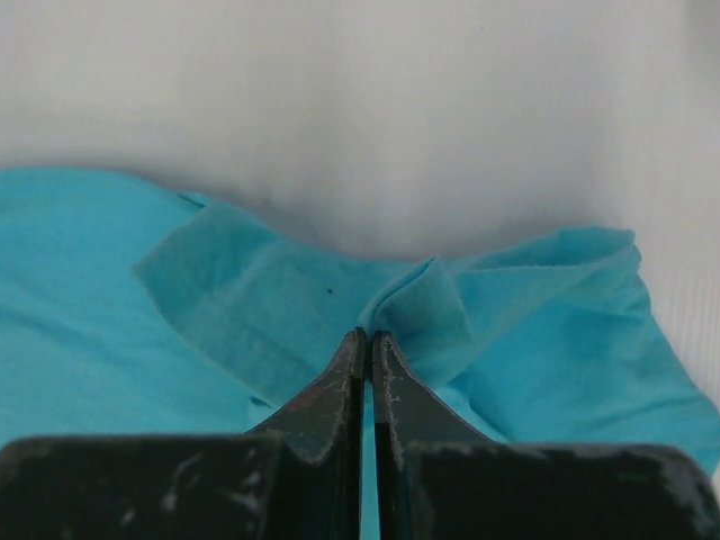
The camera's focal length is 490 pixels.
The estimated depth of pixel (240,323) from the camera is 231 millimetres.
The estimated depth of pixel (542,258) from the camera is 243 millimetres.
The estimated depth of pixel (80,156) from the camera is 283 millimetres.
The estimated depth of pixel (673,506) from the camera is 30 millimetres.
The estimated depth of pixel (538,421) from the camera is 257 millimetres.
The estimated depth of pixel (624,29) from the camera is 244 millimetres.
